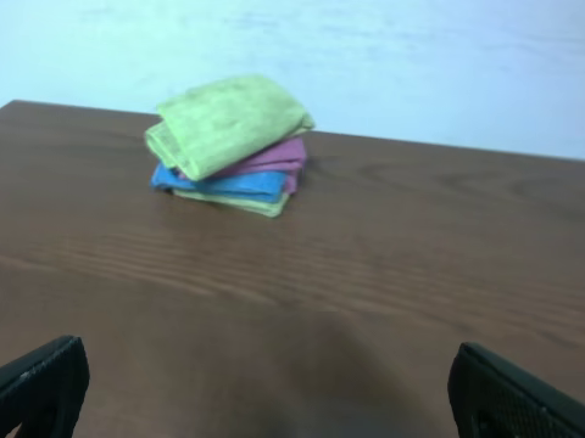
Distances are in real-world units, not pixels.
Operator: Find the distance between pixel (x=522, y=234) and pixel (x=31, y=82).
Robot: 81.4 centimeters
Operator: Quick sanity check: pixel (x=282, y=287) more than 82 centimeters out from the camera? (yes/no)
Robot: No
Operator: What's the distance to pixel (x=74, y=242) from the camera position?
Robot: 41.1 centimeters
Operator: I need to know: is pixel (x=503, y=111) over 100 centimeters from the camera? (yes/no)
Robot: No
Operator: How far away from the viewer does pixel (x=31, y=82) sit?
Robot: 68.3 centimeters
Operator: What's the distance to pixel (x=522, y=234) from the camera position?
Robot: 47.8 centimeters
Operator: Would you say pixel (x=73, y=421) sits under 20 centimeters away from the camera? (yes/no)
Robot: Yes
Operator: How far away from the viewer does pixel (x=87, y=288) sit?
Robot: 36.6 centimeters
